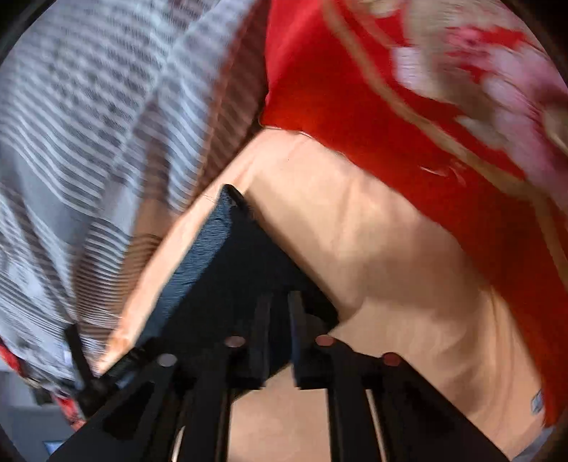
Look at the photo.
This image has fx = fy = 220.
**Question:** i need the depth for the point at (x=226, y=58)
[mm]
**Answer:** Approx. 153 millimeters.

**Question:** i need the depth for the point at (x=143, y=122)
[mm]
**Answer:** Approx. 176 millimeters.

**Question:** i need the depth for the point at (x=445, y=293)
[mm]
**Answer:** Approx. 127 millimeters.

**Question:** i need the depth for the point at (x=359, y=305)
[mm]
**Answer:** Approx. 163 millimeters.

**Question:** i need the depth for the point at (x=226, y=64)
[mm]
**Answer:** Approx. 158 millimeters.

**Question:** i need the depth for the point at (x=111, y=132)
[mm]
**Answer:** Approx. 164 millimeters.

